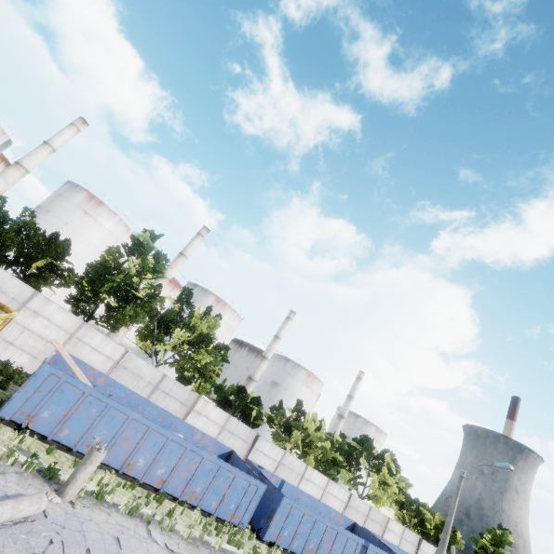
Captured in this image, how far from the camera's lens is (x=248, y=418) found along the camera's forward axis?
25.9m

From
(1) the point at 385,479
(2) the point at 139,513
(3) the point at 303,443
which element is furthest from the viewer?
(1) the point at 385,479

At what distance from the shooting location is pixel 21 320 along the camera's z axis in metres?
16.0

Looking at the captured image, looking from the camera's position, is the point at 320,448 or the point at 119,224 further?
the point at 119,224

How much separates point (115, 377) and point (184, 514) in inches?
351

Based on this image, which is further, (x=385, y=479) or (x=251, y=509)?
(x=385, y=479)

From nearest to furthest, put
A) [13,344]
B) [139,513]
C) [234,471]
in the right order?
[139,513], [234,471], [13,344]

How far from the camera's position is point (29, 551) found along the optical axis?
6.35 m

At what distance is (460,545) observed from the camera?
123 ft

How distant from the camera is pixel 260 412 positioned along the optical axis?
1067 inches

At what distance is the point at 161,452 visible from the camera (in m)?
12.6

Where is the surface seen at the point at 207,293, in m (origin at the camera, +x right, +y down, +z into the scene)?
(-12.47, 3.08, 52.77)

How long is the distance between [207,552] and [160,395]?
9.99 m

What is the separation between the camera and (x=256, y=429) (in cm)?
5662

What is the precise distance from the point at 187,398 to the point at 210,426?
9.32 feet

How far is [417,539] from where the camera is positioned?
101 feet

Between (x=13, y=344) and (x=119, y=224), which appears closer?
(x=13, y=344)

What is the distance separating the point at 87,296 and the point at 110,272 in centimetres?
211

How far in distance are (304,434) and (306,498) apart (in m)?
6.69

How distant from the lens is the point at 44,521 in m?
7.23

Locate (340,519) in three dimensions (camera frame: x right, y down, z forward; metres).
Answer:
(4.78, 18.43, 22.55)

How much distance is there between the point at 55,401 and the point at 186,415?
10.3 m

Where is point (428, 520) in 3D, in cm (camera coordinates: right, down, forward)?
(1726, 2788, 3394)
